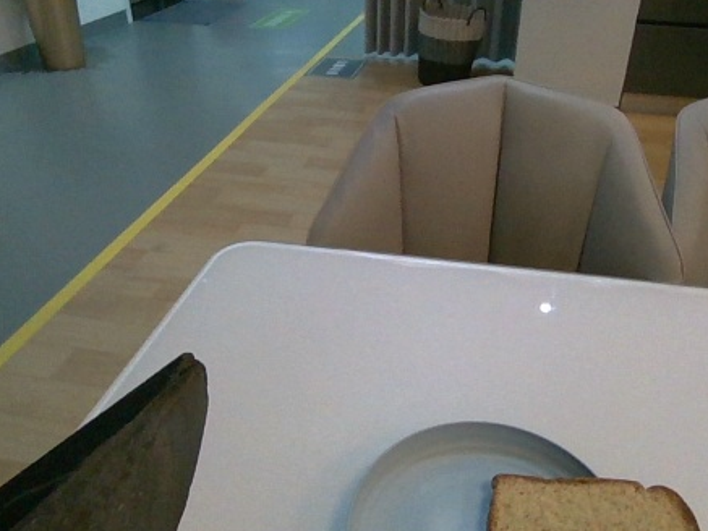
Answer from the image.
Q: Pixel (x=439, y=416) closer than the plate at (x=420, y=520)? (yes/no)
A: no
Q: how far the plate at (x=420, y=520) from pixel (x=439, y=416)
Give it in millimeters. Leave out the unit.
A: 116
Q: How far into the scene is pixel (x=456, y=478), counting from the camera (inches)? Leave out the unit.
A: 20.2
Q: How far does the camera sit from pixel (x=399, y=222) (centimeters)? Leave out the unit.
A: 90.2
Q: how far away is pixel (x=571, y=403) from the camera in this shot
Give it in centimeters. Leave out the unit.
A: 58.6
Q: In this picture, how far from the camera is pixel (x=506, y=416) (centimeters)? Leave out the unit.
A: 57.5
